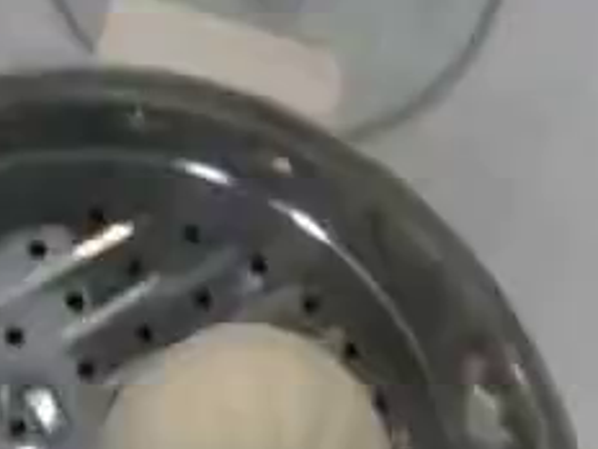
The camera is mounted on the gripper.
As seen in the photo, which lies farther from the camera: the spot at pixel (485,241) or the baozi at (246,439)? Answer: The spot at pixel (485,241).
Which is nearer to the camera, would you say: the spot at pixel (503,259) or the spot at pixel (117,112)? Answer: The spot at pixel (117,112).
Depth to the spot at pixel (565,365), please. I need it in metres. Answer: 0.497 m.
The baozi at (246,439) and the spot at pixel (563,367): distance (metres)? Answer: 0.351 m.
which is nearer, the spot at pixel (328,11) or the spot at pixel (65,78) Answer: The spot at pixel (65,78).
